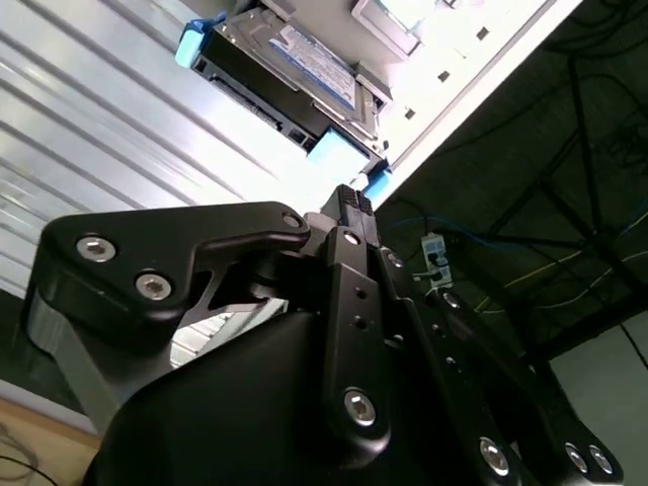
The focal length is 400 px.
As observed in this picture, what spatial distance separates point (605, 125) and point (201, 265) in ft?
4.572

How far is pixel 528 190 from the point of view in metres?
1.266

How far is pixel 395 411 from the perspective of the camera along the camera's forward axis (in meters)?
0.076

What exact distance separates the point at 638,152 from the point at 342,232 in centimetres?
143.7

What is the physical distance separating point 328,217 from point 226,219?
2.08 inches

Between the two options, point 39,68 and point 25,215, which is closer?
point 39,68

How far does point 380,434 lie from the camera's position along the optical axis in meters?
0.062

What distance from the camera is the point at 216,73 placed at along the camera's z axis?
0.612 feet

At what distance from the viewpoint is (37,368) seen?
0.080m

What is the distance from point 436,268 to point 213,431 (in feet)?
4.713

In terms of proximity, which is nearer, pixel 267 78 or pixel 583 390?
pixel 267 78

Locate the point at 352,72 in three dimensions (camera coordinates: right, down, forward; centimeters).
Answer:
(2.3, -12.8, 30.3)

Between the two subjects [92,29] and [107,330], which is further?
[92,29]

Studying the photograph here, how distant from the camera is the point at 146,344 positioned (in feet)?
0.231

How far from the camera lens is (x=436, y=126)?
1.140 feet

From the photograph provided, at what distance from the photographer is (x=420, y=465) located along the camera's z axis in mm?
68

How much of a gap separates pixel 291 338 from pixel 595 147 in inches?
55.19

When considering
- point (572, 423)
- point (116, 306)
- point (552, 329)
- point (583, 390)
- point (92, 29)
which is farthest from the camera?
point (552, 329)

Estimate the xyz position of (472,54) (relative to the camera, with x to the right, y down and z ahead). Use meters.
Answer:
(0.119, -0.149, 0.316)

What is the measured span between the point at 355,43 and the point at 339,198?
0.670 ft

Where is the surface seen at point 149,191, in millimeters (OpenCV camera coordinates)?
(-174, -49, 400)

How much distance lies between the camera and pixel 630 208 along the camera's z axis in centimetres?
127.4

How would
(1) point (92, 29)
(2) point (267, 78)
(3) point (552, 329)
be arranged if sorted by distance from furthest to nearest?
(3) point (552, 329) → (1) point (92, 29) → (2) point (267, 78)
